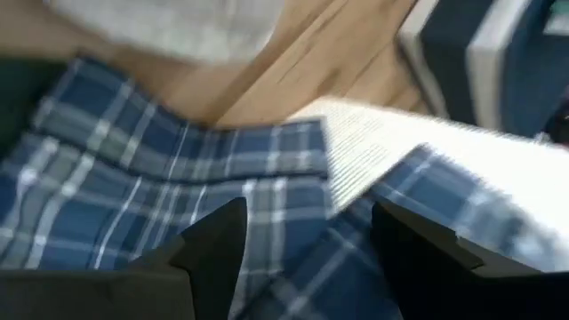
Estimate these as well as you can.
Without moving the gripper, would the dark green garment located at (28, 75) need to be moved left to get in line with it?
No
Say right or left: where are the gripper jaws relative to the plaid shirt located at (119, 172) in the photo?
Right
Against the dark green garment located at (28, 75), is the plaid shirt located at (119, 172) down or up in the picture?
Down
